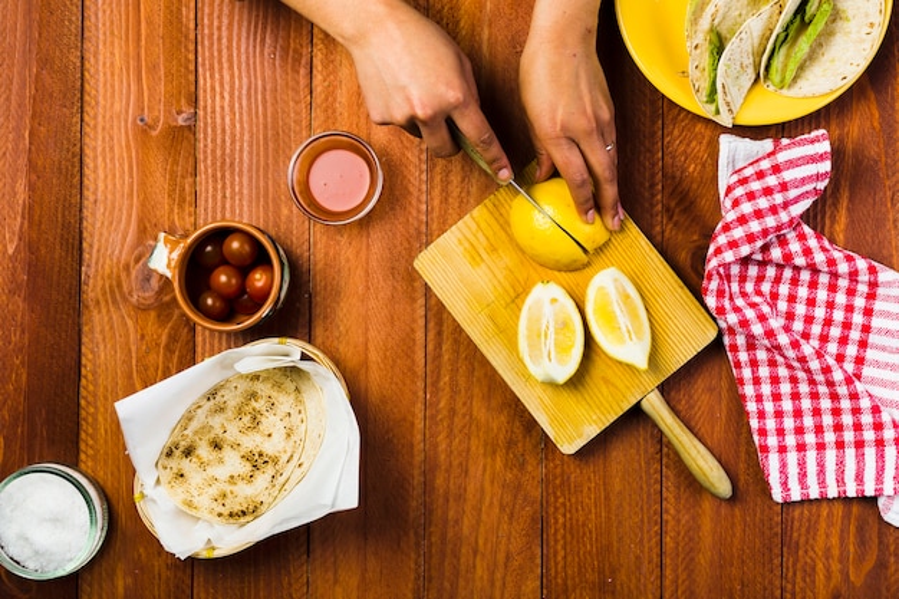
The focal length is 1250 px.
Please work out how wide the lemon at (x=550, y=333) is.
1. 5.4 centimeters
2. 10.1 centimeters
1
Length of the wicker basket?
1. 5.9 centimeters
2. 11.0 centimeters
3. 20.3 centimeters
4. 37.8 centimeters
3
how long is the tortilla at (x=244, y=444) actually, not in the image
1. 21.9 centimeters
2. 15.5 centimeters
2
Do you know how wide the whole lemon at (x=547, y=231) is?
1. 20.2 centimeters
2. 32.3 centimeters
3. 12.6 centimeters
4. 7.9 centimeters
4
